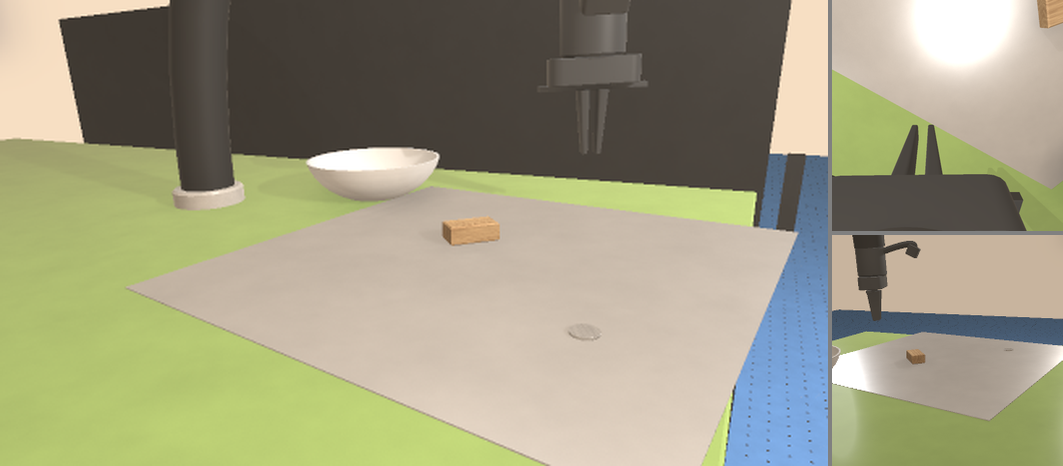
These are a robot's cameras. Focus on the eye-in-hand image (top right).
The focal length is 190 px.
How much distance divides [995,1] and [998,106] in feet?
0.357

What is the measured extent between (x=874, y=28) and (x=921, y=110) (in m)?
0.101

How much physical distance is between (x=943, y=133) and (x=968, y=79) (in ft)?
0.250

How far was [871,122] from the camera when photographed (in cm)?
23.1

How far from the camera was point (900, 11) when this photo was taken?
0.581ft

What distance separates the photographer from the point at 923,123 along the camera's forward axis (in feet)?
0.772

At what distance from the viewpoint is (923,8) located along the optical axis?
177 mm

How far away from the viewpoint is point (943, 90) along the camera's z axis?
0.706 feet

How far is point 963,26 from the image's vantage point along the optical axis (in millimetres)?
186

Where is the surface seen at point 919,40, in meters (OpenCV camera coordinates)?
(-0.028, -0.076, 0.190)

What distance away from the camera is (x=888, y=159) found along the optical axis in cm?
25.9

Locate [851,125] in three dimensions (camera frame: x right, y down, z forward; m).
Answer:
(-0.123, 0.013, 0.232)

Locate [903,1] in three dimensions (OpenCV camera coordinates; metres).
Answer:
(-0.041, -0.107, 0.174)

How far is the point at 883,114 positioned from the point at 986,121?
127mm

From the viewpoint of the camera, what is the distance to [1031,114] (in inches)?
9.23

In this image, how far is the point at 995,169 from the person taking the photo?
0.901ft
